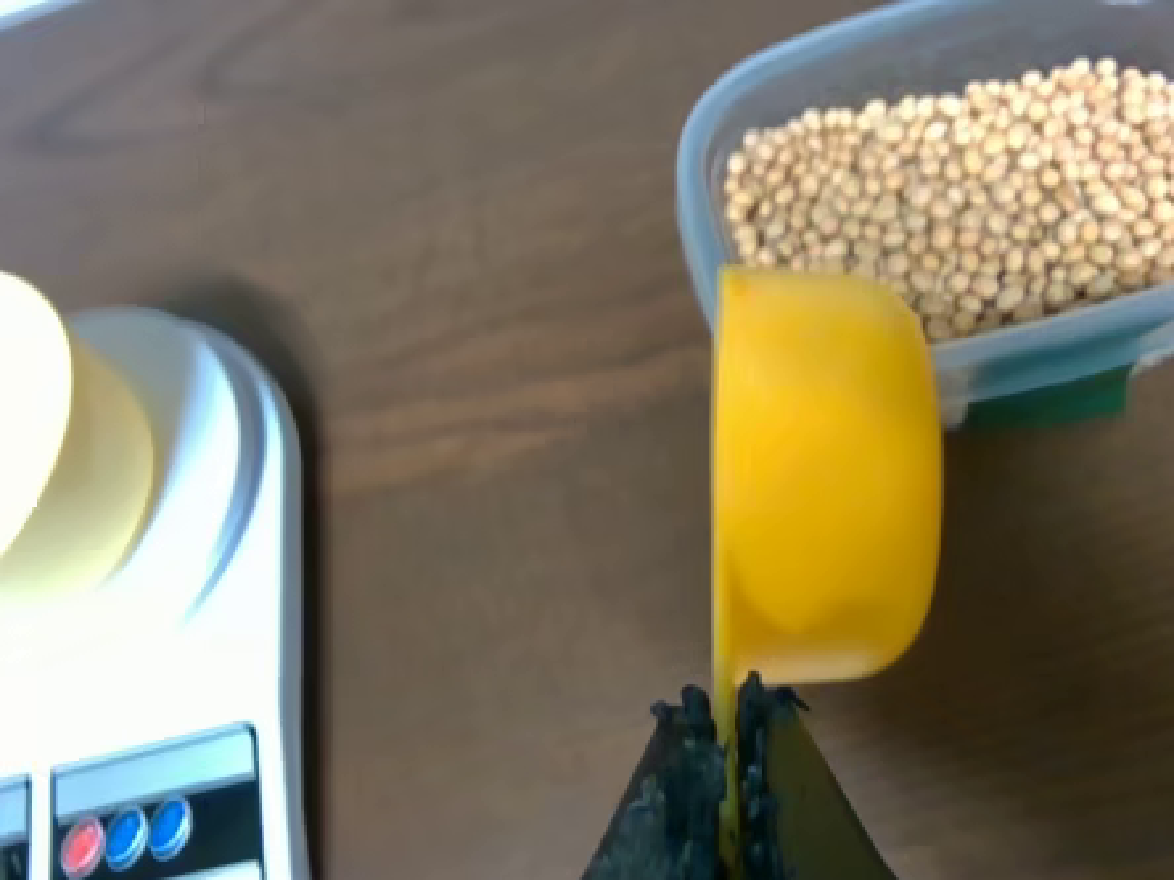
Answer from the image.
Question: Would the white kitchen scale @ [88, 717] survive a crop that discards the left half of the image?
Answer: No

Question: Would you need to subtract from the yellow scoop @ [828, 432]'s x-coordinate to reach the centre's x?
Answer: Yes

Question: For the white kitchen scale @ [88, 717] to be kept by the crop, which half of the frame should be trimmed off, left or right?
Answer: Right

